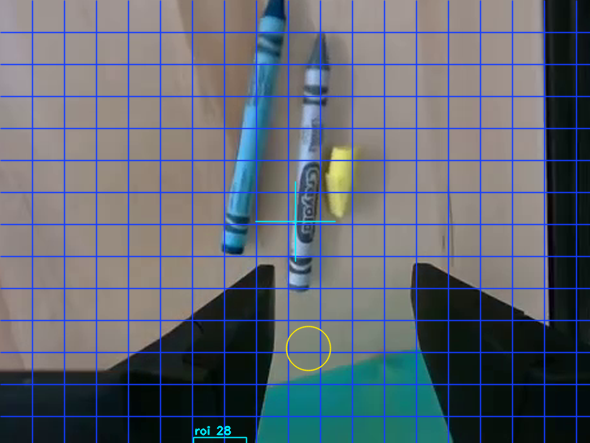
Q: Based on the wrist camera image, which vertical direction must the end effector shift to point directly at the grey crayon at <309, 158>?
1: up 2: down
1
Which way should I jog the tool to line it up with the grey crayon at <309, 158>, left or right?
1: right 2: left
2
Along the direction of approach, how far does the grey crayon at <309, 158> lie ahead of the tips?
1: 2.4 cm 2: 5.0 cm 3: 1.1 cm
2
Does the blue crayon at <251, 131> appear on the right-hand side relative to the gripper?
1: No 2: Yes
1
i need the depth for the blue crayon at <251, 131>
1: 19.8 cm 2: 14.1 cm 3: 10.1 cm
2
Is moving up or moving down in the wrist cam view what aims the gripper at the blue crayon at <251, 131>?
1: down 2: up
2
